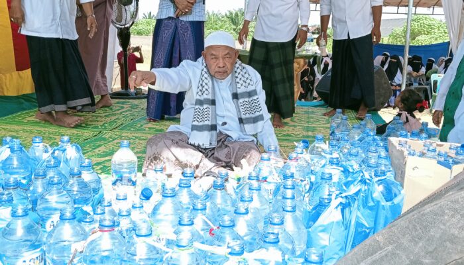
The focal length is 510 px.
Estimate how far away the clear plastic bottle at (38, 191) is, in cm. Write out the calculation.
Opposite edges: (45, 170), (31, 209)
Real size ≈ 17.9 cm
Size in pixels = √((45 − 31)² + (209 − 170)²) = 41 px
Distance from the camera = focal length × real size ÷ size in pixels = 510 × 17.9 ÷ 41 = 222.7 cm
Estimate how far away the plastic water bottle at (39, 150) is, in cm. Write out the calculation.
Opposite edges: (33, 137), (48, 156)
Real size ≈ 13.3 cm
Size in pixels = √((48 − 33)² + (156 − 137)²) = 24 px
Distance from the camera = focal length × real size ÷ size in pixels = 510 × 13.3 ÷ 24 = 282.6 cm
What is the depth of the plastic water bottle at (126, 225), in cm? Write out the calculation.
Opposite edges: (124, 207), (126, 239)
Real size ≈ 11.2 cm
Size in pixels = √((126 − 124)² + (239 − 207)²) = 32 px
Distance from the camera = focal length × real size ÷ size in pixels = 510 × 11.2 ÷ 32 = 178.5 cm
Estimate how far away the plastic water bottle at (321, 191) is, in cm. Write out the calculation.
Opposite edges: (332, 173), (311, 206)
Real size ≈ 17.0 cm
Size in pixels = √((332 − 311)² + (206 − 173)²) = 39 px
Distance from the camera = focal length × real size ÷ size in pixels = 510 × 17.0 ÷ 39 = 222.3 cm
